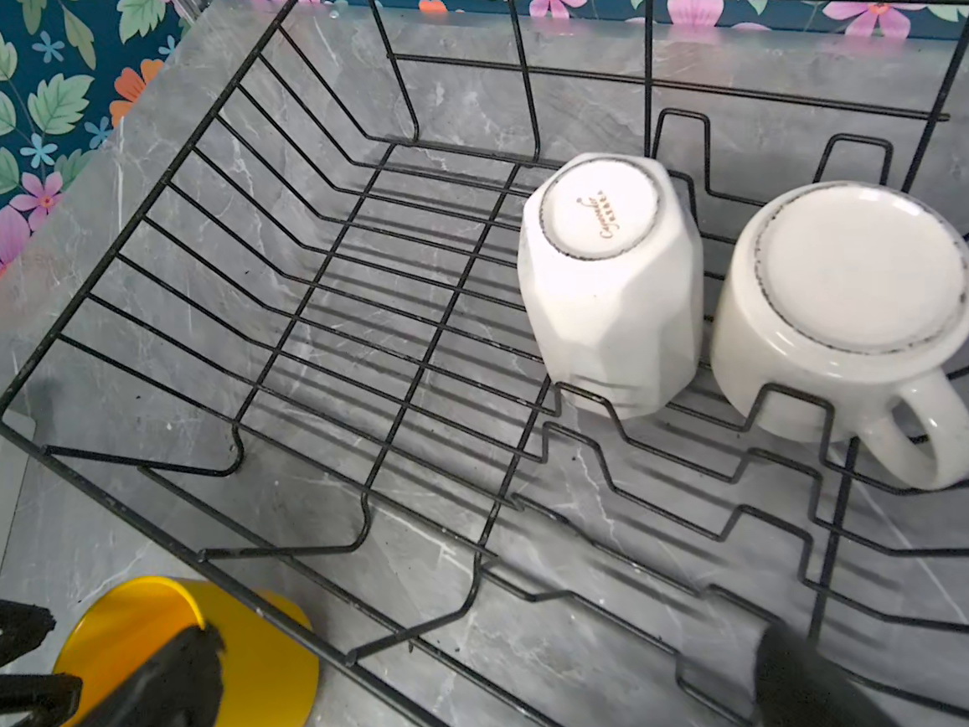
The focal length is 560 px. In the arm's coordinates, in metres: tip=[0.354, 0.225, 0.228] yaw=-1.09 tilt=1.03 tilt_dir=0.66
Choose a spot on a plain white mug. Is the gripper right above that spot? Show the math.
Plain white mug: pixel (847, 311)
Spot straight below the gripper: (604, 672)
Offset right in the picture: about 0.110 m
Offset up in the picture: about 0.104 m
Picture right, in the arm's axes = (cos(yaw), sin(yaw)) = (cos(-1.09), sin(-1.09)) = (0.462, -0.887)
Picture up, in the arm's axes = (-sin(yaw), cos(yaw)) = (0.887, 0.462)
Move = offset right * picture right + offset up * picture up = 0.110 * (0.462, -0.887) + 0.104 * (0.887, 0.462) = (0.143, -0.050) m
New position = tip + move = (0.354, 0.225) + (0.143, -0.050) = (0.497, 0.175) m
Distance to move = sqrt(0.143^2 + (-0.050)^2) = 0.151 m
Lined up (within 0.02 m)? 0.151 >= 0.02, so no
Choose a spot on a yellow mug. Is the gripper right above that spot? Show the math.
Yellow mug: pixel (149, 608)
Spot straight below the gripper: (604, 672)
Offset right in the picture: about -0.202 m
Offset up in the picture: about 0.026 m
Picture right, in the arm's axes = (cos(yaw), sin(yaw)) = (cos(-1.09), sin(-1.09)) = (0.462, -0.887)
Picture up, in the arm's axes = (-sin(yaw), cos(yaw)) = (0.887, 0.462)
Move = offset right * picture right + offset up * picture up = -0.202 * (0.462, -0.887) + 0.026 * (0.887, 0.462) = (-0.070, 0.191) m
New position = tip + move = (0.354, 0.225) + (-0.070, 0.191) = (0.284, 0.416) m
Distance to move = sqrt((-0.070)^2 + 0.191^2) = 0.203 m
Lined up (within 0.02 m)? 0.203 >= 0.02, so no
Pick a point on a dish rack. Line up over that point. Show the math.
Dish rack: pixel (294, 308)
Spot straight below the gripper: (604, 672)
Offset right in the picture: about -0.202 m
Offset up in the picture: about 0.227 m
Picture right, in the arm's axes = (cos(yaw), sin(yaw)) = (cos(-1.09), sin(-1.09)) = (0.462, -0.887)
Picture up, in the arm's axes = (-sin(yaw), cos(yaw)) = (0.887, 0.462)
Move = offset right * picture right + offset up * picture up = -0.202 * (0.462, -0.887) + 0.227 * (0.887, 0.462) = (0.108, 0.284) m
New position = tip + move = (0.354, 0.225) + (0.108, 0.284) = (0.462, 0.509) m
Distance to move = sqrt(0.108^2 + 0.284^2) = 0.304 m
Lined up to begin with (within 0.02 m)? 0.304 >= 0.02, so no
